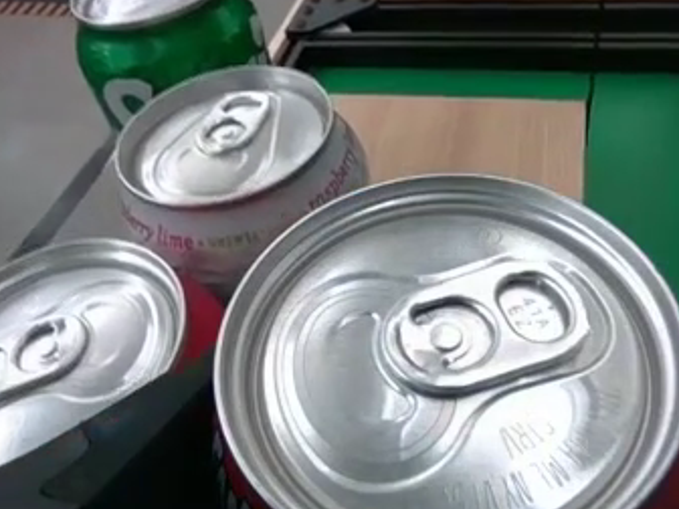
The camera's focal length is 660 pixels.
distance camera to the red Fanta can @ column 459, row 374 (mm) ... 69
farther from camera (pixel column 235, row 316 vs pixel column 631, row 33) ... pixel column 631, row 33
camera-to-pixel column 633, row 184 distance (mm) ... 356
pixel column 378, row 303 depth (mm) ... 79
pixel column 488, row 378 observed depth (mm) ... 68
camera range to pixel column 639, row 190 (mm) ... 352
